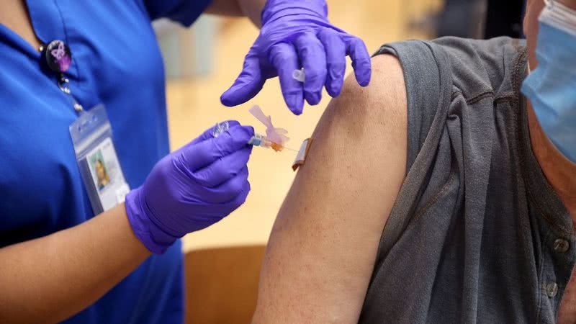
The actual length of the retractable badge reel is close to 19.8 cm.
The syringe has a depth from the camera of 103.4 cm.
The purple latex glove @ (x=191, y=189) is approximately 8.5 cm in width.
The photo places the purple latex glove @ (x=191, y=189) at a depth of 101.6 cm.
